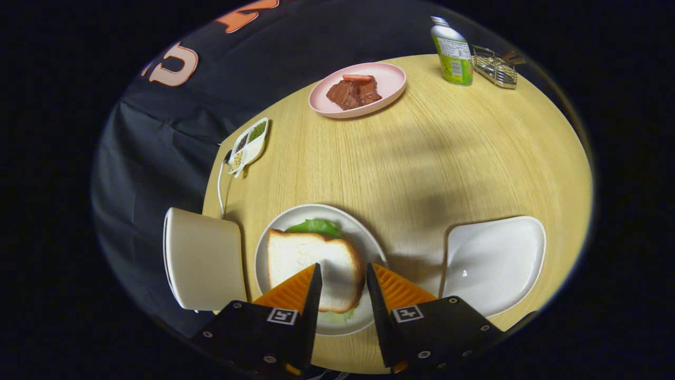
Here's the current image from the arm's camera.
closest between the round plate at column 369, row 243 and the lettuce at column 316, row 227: the round plate
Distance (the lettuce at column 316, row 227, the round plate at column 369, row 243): 6.7 centimetres
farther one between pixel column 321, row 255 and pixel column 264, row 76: pixel column 264, row 76
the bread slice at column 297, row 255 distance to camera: 18.1 centimetres
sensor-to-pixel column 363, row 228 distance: 16.7 centimetres
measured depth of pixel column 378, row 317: 7.6 centimetres
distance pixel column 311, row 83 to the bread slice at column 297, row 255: 59.2 centimetres
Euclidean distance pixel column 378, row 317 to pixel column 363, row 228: 10.2 centimetres
